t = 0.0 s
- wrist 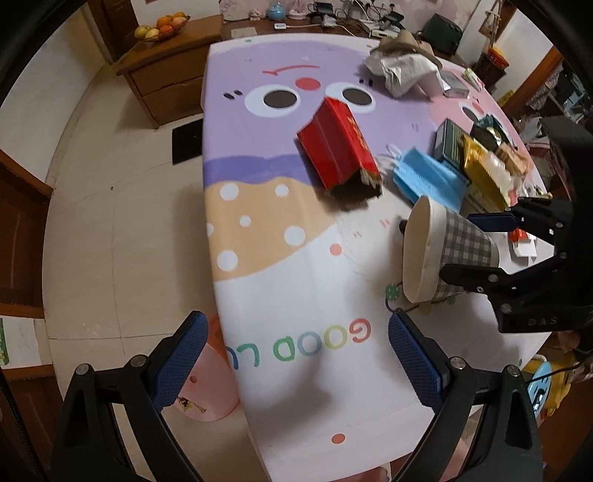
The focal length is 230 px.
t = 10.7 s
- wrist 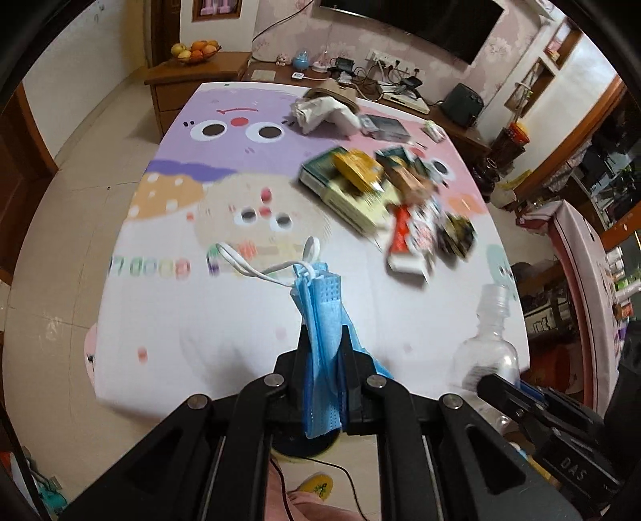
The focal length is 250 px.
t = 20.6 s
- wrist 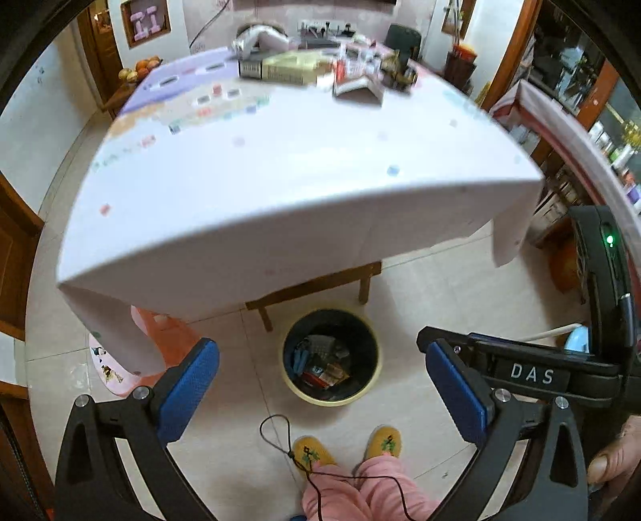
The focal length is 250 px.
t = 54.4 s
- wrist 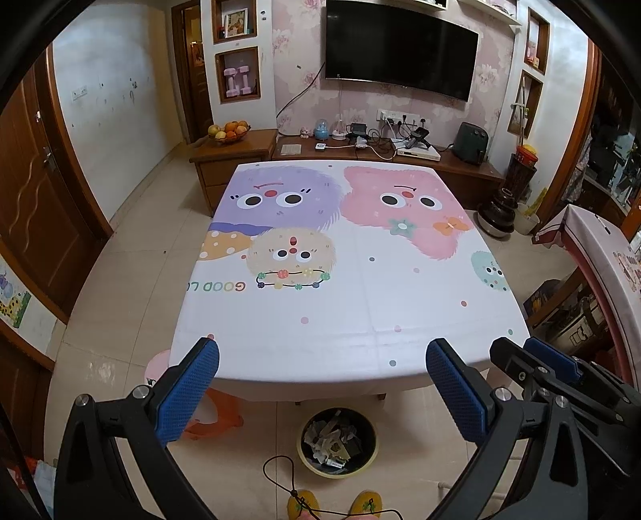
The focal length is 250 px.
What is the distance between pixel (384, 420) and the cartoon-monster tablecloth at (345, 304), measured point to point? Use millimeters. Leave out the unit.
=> 707
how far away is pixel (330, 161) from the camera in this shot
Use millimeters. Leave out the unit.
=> 726
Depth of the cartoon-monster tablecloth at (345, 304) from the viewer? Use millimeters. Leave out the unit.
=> 399
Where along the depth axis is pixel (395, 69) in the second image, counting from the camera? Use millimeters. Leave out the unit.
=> 1176
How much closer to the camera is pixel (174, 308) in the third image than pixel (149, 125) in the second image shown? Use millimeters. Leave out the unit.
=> 900
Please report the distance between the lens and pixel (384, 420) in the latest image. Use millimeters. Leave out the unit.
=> 816
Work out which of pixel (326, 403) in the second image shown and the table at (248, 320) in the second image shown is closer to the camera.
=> pixel (326, 403) in the second image shown
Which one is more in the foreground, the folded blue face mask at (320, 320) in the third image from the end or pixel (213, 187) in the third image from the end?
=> folded blue face mask at (320, 320) in the third image from the end
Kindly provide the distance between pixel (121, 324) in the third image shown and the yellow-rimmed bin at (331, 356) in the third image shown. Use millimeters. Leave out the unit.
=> 590
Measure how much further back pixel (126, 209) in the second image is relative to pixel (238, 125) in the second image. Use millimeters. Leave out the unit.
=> 557
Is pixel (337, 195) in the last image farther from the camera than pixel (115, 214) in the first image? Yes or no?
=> No.
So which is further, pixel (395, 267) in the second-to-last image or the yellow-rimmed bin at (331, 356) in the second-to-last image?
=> pixel (395, 267) in the second-to-last image
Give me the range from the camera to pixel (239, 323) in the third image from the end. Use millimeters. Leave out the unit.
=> 239
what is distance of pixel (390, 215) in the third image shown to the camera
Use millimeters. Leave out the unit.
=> 233
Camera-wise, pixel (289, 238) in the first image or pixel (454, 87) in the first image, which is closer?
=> pixel (289, 238) in the first image
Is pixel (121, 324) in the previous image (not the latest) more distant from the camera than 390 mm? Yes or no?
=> No.
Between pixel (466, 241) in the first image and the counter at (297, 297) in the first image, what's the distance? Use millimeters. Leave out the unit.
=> 150
